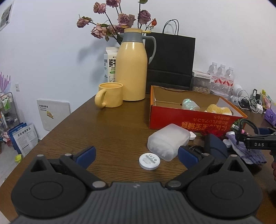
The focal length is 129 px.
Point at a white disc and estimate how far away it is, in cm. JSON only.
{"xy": [149, 161], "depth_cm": 23.7}
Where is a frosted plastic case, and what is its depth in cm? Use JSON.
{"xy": [168, 141], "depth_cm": 24.6}
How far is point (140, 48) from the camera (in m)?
0.478
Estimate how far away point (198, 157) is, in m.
0.098
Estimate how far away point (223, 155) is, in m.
0.213
